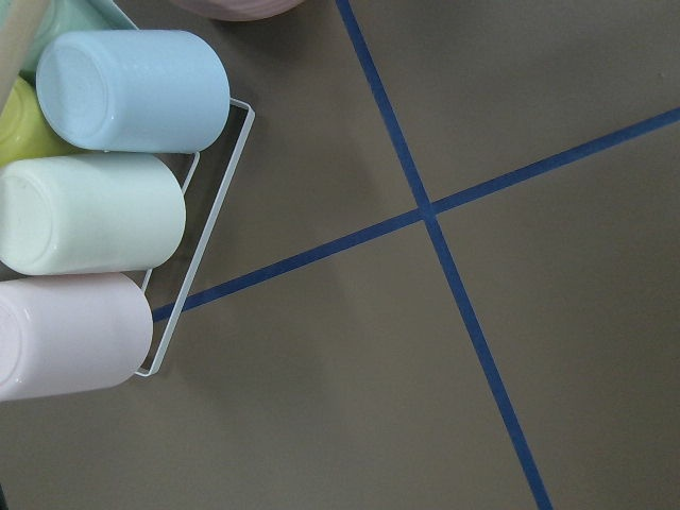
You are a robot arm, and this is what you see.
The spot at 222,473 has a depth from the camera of 38.0 cm.
